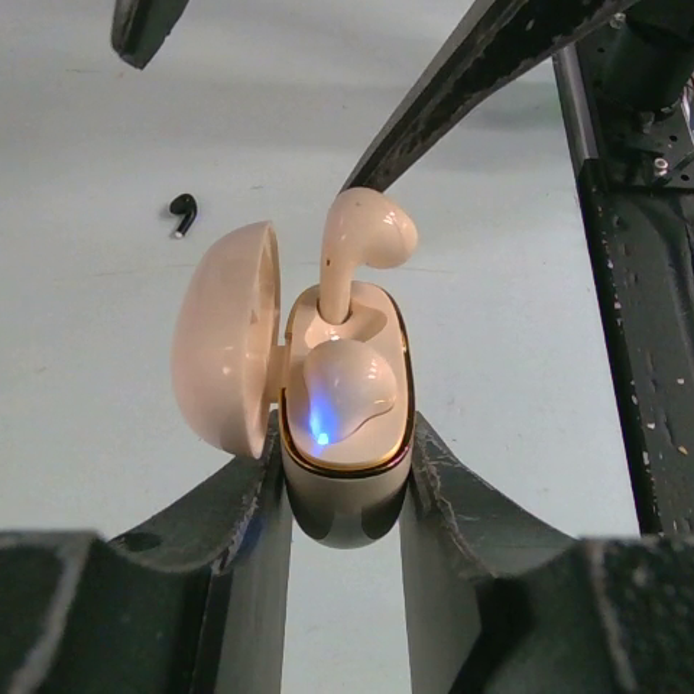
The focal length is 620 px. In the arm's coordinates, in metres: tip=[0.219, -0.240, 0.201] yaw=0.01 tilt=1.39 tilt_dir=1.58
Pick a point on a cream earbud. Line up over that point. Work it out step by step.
Cream earbud: at (347, 372)
Where the gripper would land: (352, 427)
Gap right in the picture ≈ -0.001 m
Gap up in the picture ≈ -0.011 m (measured in the arm's xy plane; from this camera angle, the point appears above the landing spot)
Picture right, in the arm's axes = (cos(yaw), sin(yaw)) = (cos(0.01), sin(0.01)) = (1.000, 0.010)
Picture up, in the arm's axes = (-sin(yaw), cos(yaw)) = (-0.010, 1.000)
Move = gap right × picture right + gap up × picture up = -0.001 × (1.000, 0.010) + (-0.011) × (-0.010, 1.000) = (-0.001, -0.011) m
Target = tip + move = (0.219, -0.240) + (-0.001, -0.011) = (0.218, -0.251) m
Length of the move = √((-0.001)² + (-0.011)²) = 0.011 m
Already lined up (within 0.02 m)? 0.011 < 0.02, so yes
